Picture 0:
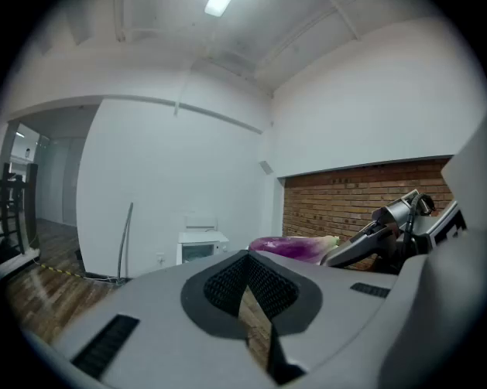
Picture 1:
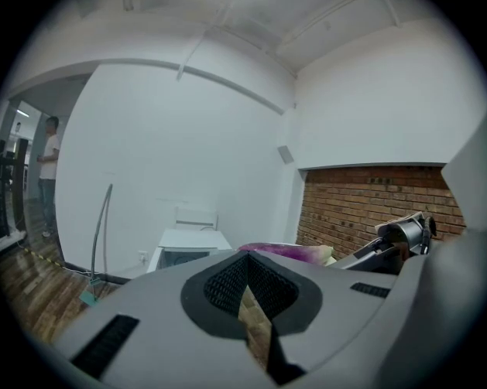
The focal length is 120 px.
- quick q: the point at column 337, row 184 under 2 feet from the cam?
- No
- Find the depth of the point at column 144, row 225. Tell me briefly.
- Roughly 2.5 feet from the viewpoint.
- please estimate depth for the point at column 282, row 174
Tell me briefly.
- 4.4 feet from the camera.
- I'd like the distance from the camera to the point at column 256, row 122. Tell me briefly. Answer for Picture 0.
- Looks like 5.2 feet.
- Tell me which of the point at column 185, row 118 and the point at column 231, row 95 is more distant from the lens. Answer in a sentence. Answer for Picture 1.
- It would be the point at column 231, row 95.
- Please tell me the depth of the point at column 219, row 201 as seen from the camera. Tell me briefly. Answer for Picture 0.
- Around 4.5 feet.
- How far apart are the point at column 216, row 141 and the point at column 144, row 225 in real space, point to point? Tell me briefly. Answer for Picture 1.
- About 3.0 feet, straight-line.
